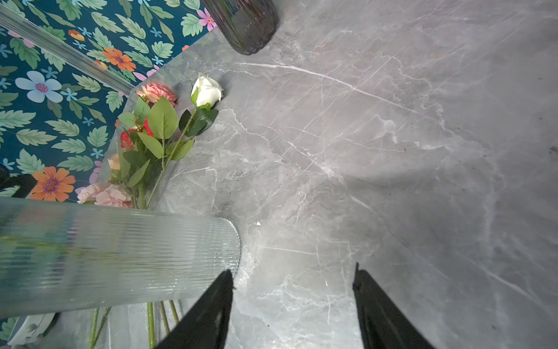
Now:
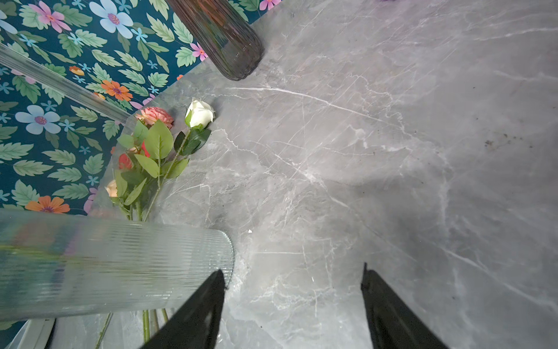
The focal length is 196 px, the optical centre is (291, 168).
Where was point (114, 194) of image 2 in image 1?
[118, 169]
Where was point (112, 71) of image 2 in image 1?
[114, 37]
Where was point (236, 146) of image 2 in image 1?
[245, 129]
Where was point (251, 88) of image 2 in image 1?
[263, 65]
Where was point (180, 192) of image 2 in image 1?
[185, 174]
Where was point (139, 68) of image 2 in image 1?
[142, 36]
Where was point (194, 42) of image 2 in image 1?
[202, 8]
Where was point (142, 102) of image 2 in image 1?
[146, 73]
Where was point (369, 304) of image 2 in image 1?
on the gripper
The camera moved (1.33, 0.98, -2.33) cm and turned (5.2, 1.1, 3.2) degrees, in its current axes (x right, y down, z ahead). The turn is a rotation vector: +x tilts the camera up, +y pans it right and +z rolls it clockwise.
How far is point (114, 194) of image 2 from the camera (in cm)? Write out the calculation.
Match in image 1: (118, 169)
Lens distortion: small
With the camera's turn undone = (118, 169) rotated by (-5.2, -1.1, -3.2) degrees = (111, 197)
Parallax in x = 111 - 114 = -3 px, too small to triangulate
Estimated depth: about 43.1 cm
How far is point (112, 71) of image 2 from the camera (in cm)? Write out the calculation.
Match in image 1: (114, 37)
Lens distortion: small, but non-square pixels can throw off triangulation
Estimated depth: about 62.7 cm
